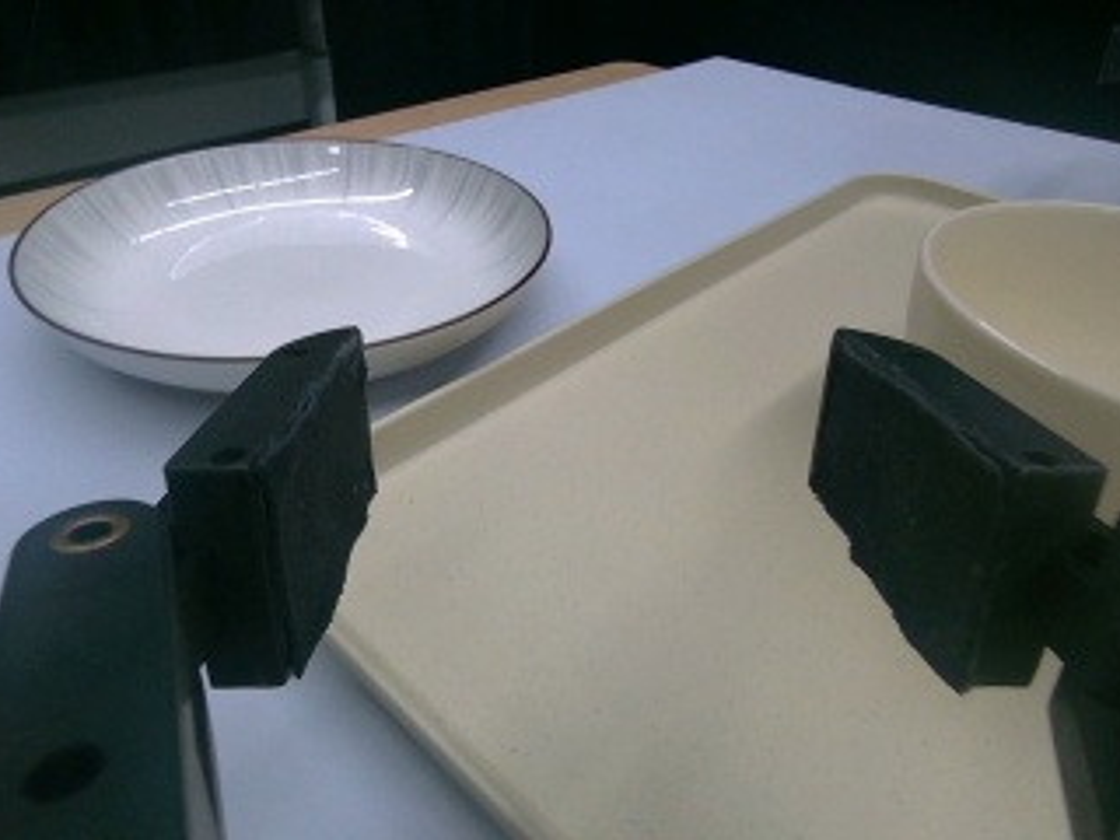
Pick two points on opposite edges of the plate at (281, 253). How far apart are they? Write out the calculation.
Actual size ≈ 17.2 cm
Edge pixels: (13, 286), (550, 238)
Apparent size = sqrt((550 - 13)^2 + (286 - 238)^2) = 539 px
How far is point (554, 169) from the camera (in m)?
0.416
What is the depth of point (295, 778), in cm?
14.3
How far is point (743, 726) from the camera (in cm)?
15.3
